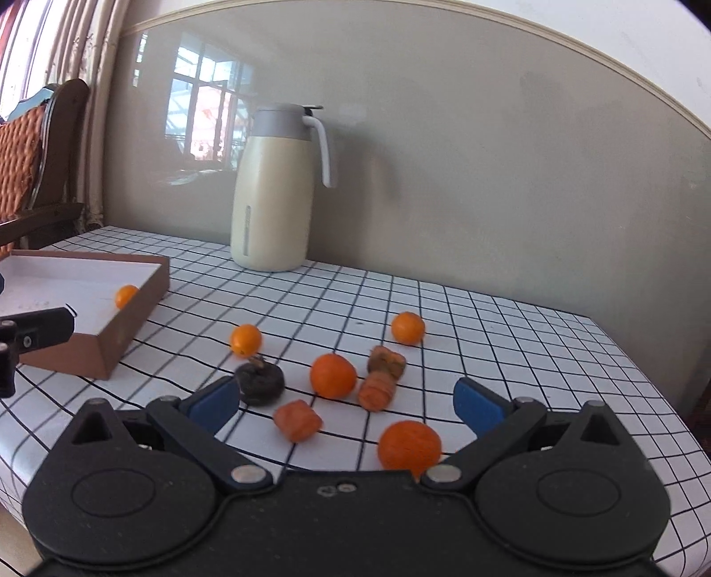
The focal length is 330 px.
[INFO] depth reading for the dark round fruit @ (259, 382): 250 millimeters
[INFO] nearest pick (the spot at pixel (341, 246), the spot at pixel (324, 166)): the spot at pixel (324, 166)
[INFO] which farther the grey lid @ (281, 124) or the spot at pixel (141, 372): the grey lid @ (281, 124)
[INFO] farther target (the spot at pixel (106, 247), the spot at pixel (507, 531)): the spot at pixel (106, 247)
[INFO] depth at the spot at pixel (137, 317): 310 millimeters
[INFO] range to the spot at pixel (327, 310): 439 millimeters
